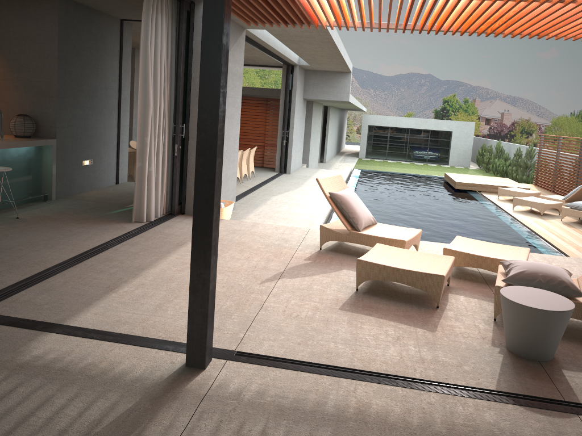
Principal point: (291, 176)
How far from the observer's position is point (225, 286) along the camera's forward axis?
4.41 m

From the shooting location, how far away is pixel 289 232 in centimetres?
657

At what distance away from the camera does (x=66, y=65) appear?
745 centimetres

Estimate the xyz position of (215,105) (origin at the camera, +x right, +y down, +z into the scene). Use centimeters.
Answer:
(-41, -39, 276)

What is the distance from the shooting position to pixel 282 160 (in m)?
15.2

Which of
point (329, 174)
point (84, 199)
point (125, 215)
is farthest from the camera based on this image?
point (329, 174)

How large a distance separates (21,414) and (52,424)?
0.61ft

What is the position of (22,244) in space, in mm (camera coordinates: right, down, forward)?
(-2739, 705, 5123)

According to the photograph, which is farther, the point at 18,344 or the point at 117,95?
the point at 117,95

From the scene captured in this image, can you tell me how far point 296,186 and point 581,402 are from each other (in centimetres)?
1006

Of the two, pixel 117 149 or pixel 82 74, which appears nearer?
pixel 82 74

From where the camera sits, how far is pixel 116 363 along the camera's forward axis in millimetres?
2955

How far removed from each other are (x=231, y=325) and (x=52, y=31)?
5619mm

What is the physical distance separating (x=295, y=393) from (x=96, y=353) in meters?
1.24

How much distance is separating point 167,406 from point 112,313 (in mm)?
1322

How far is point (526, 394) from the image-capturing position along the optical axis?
292cm

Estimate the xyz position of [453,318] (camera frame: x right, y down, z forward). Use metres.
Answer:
(1.32, 1.15, 4.06)

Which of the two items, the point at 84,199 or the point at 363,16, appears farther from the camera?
the point at 84,199

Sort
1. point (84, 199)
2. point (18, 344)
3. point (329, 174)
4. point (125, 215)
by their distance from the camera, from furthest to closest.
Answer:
point (329, 174) → point (84, 199) → point (125, 215) → point (18, 344)

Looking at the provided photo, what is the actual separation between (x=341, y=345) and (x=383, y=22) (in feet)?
16.2

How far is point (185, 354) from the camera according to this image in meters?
3.11

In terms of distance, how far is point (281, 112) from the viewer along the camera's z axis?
49.5ft

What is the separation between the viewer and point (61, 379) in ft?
9.00
